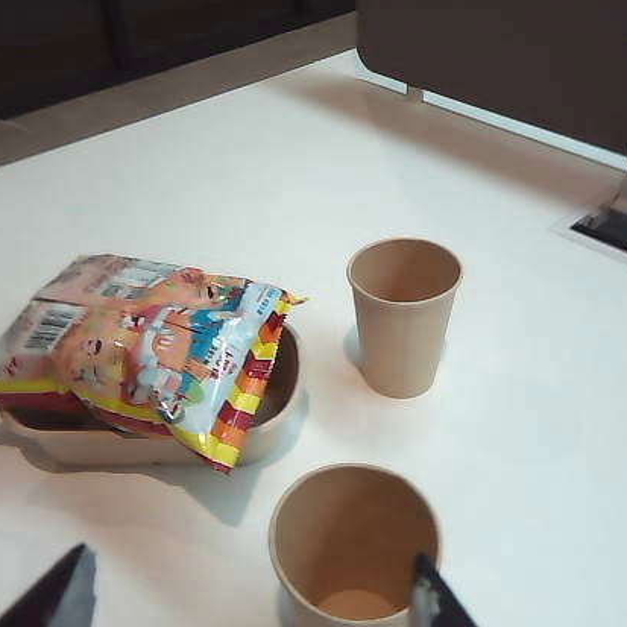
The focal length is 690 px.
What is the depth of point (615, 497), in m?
0.415
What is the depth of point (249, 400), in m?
0.375
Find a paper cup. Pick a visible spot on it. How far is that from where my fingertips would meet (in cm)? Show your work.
Where the fingertips would meet: at (250, 567), depth ≈ 9.6 cm
Paper cup: at (406, 278), depth ≈ 47.9 cm
Forward = object depth - fingertip depth = 47.9 - 9.6 = 38.3 cm
Right of the fingertips ≈ 7.2 cm
Down from the fingertips ≈ -5.1 cm
Total distance = √(forward² + right² + down²) = √(38.3² + 7.2² + (-5.1)²) = 39.3 cm
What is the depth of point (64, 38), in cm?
296.5
